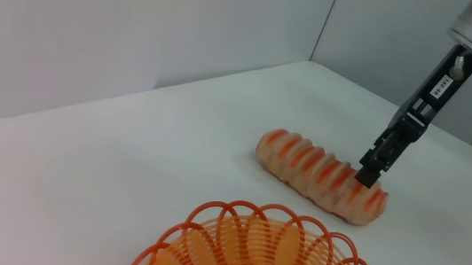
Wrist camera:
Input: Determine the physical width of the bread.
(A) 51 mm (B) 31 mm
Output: (A) 51 mm
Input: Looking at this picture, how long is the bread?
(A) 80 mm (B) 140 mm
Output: (B) 140 mm
